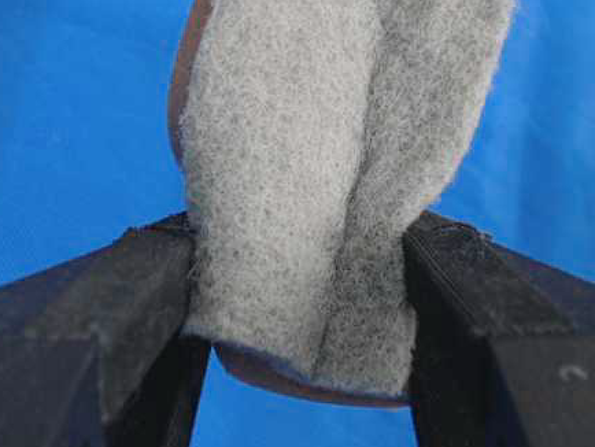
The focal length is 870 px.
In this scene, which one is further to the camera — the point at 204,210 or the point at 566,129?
the point at 566,129

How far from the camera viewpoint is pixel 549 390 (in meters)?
0.085

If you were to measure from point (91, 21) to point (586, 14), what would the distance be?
0.633 ft

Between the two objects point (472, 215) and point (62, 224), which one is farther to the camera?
point (472, 215)

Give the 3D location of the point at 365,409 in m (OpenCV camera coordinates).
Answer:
(0.022, 0.060, 0.283)

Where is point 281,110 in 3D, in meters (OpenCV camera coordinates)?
(-0.002, -0.016, 0.122)

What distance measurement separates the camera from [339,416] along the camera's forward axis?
11.06 inches

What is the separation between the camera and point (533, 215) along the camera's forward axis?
0.316m

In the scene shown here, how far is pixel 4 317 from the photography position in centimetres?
9.9

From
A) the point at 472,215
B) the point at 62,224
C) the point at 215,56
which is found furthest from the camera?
the point at 472,215

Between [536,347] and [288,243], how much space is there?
45mm

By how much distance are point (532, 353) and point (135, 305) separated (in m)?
0.046

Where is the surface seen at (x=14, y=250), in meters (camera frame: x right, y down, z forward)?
(-0.088, 0.008, 0.272)

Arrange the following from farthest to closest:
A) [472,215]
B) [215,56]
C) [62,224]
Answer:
[472,215] → [62,224] → [215,56]

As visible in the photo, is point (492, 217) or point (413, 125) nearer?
point (413, 125)

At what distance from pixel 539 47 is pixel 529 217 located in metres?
0.070

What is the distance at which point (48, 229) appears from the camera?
27.6 centimetres

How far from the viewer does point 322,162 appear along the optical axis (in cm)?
12.6

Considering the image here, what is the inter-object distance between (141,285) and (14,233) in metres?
0.177

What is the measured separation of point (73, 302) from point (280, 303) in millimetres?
33

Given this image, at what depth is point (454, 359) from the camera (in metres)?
0.108

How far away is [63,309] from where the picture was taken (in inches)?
4.00

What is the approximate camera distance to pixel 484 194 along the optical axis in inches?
12.35
